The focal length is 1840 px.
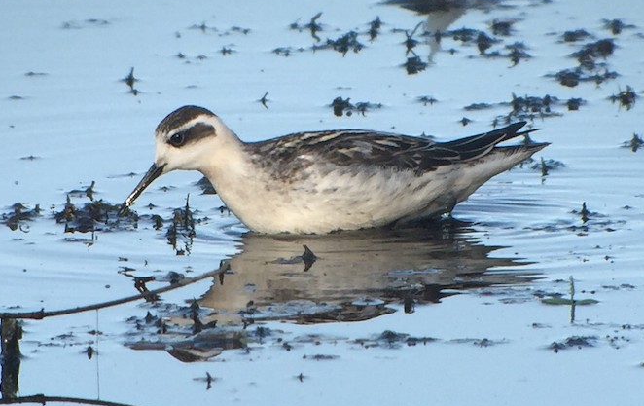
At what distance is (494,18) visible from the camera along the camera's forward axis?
48.4 ft

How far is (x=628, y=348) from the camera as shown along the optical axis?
809cm

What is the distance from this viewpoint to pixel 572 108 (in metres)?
12.5

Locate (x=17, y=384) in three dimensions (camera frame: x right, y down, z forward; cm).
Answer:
(-126, 75, 765)

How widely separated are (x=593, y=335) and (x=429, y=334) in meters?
0.74

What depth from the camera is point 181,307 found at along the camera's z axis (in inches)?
351

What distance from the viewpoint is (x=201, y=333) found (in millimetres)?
8414

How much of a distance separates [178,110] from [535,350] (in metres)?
3.20

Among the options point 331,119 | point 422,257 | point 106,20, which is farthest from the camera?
point 106,20

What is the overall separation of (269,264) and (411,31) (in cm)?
497

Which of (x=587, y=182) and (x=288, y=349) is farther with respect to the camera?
(x=587, y=182)

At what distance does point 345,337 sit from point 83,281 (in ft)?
5.35

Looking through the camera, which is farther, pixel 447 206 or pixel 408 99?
pixel 408 99

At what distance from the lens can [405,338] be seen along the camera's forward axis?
8.29 meters

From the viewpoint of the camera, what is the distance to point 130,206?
10762mm

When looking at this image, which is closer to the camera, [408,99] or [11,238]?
[11,238]

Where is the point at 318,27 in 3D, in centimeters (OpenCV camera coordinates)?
(-3, -135, 1416)

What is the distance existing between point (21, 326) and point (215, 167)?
229cm

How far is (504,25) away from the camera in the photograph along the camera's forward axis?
1442 centimetres

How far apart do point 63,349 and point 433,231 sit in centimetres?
305

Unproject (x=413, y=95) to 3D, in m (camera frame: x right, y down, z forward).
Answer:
(0.64, -0.75, 12.89)

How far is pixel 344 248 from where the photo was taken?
10.2 metres

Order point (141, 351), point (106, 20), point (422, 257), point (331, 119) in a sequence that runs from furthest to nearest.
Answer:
point (106, 20)
point (331, 119)
point (422, 257)
point (141, 351)
